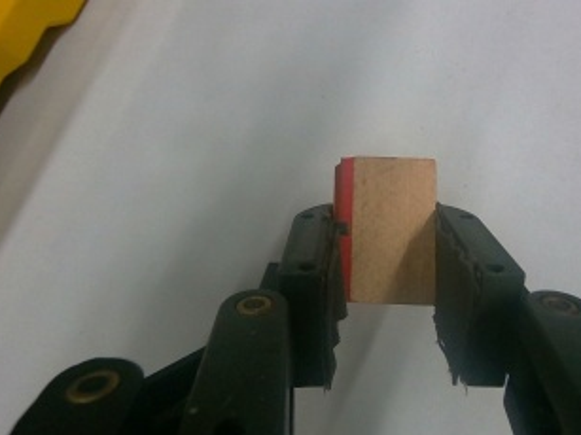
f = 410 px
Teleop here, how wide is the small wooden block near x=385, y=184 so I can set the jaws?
18 mm
